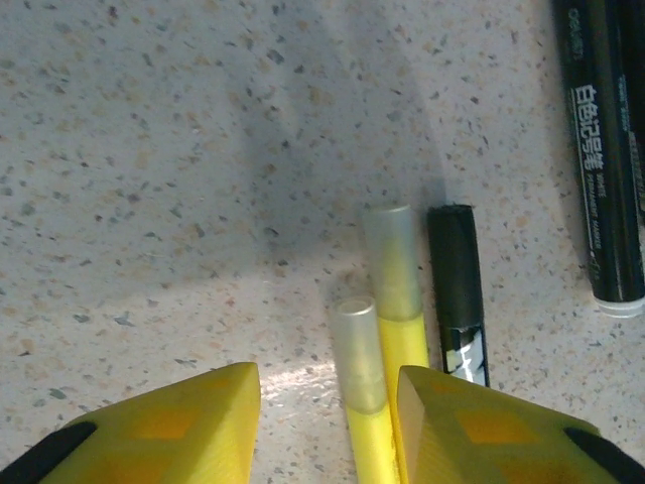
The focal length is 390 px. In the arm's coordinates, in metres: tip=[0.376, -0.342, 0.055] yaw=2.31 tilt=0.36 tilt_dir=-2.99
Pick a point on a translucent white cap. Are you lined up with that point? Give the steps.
Translucent white cap: at (355, 327)
Where the gripper would land: (304, 324)
Gap right in the image ≈ 0.016 m
Gap up in the image ≈ 0.001 m
Image right, in the arm's axes = (cos(yaw), sin(yaw)) = (cos(2.31), sin(2.31)) = (-0.674, 0.739)
Image up, in the arm's axes = (-sin(yaw), cos(yaw)) = (-0.739, -0.674)
Move = gap right × image right + gap up × image up = 0.016 × (-0.674, 0.739) + 0.001 × (-0.739, -0.674) = (-0.012, 0.011) m
Target = tip + move = (0.376, -0.342) + (-0.012, 0.011) = (0.364, -0.331) m
Distance to move = √((-0.012)² + 0.011²) = 0.016 m
Lined up (within 0.02 m)? 0.016 < 0.02, so yes
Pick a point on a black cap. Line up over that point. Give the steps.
Black cap: at (450, 222)
Where the gripper would land: (304, 324)
Gap right in the image ≈ 0.044 m
Gap up in the image ≈ 0.035 m
Image right, in the arm's axes = (cos(yaw), sin(yaw)) = (cos(2.31), sin(2.31)) = (-0.674, 0.739)
Image up, in the arm's axes = (-sin(yaw), cos(yaw)) = (-0.739, -0.674)
Move = gap right × image right + gap up × image up = 0.044 × (-0.674, 0.739) + 0.035 × (-0.739, -0.674) = (-0.056, 0.009) m
Target = tip + move = (0.376, -0.342) + (-0.056, 0.009) = (0.320, -0.333) m
Distance to move = √((-0.056)² + 0.009²) = 0.057 m
Lined up to begin with (within 0.02 m)? 0.057 ≥ 0.02, so no
